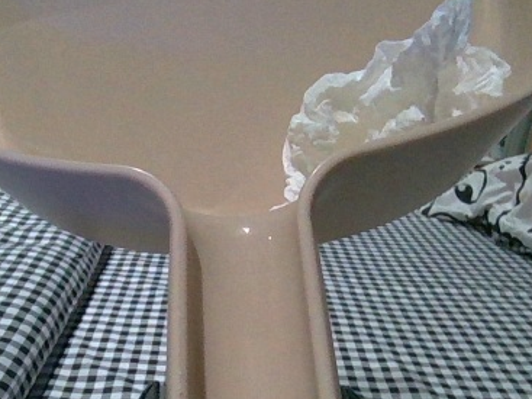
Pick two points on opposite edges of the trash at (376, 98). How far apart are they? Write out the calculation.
Actual size ≈ 6.8 cm
Opposite edges: (283, 148), (477, 45)
Apparent size = √((477 − 283)² + (148 − 45)²) = 220 px
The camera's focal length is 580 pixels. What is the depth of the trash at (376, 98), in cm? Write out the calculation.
Distance from the camera = focal length × actual size ÷ apparent size = 580 × 6.8 ÷ 220 = 17.9 cm
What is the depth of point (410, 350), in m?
0.737
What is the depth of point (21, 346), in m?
0.591
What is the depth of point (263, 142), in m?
0.183
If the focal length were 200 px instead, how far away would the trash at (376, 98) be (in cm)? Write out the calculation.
Distance from the camera = focal length × actual size ÷ apparent size = 200 × 6.8 ÷ 220 = 6.2 cm
